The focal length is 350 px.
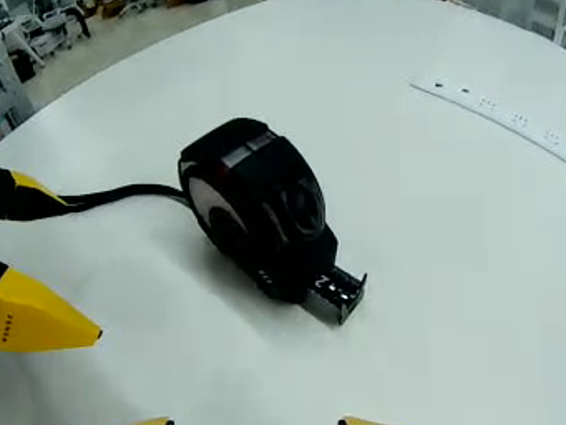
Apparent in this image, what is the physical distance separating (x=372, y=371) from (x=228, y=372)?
0.077 metres

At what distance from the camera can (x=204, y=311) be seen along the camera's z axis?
0.651 ft

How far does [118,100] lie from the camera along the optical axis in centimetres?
41.3

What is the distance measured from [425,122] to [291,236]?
23.0 cm

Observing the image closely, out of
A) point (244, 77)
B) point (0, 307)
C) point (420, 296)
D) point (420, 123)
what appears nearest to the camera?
point (0, 307)

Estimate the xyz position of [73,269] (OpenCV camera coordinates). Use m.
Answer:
(-0.156, 0.039, 0.228)

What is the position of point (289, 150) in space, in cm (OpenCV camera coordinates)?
(0.3, -3.0, 16.7)

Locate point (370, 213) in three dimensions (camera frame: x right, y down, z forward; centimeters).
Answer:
(6.2, 0.0, 24.3)

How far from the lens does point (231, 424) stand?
0.152 m

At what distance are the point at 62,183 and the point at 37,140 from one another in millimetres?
148

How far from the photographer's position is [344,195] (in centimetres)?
25.6

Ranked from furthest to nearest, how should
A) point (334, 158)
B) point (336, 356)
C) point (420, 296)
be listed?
point (334, 158), point (420, 296), point (336, 356)

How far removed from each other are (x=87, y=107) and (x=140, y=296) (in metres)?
0.342

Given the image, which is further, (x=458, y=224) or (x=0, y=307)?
(x=458, y=224)

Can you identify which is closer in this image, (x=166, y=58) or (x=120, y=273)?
(x=120, y=273)

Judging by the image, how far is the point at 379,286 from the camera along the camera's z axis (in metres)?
0.203

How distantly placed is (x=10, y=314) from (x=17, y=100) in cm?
96.1

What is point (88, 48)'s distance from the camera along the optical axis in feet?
10.512

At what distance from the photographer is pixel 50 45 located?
11.141 feet

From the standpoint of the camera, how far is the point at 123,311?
20.1 centimetres

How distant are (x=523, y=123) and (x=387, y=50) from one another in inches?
8.57

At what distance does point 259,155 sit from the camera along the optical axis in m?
0.162

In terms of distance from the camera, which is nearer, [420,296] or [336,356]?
[336,356]
